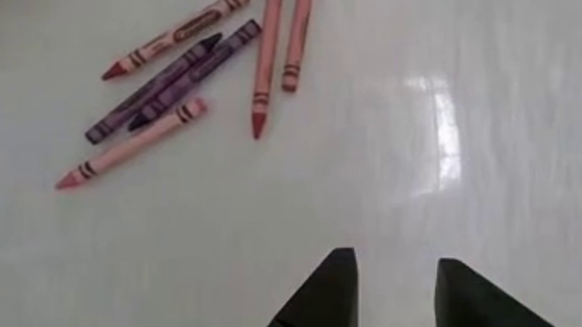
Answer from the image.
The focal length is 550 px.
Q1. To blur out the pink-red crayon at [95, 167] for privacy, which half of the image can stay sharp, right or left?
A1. right

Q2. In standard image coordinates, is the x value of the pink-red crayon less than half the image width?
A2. yes

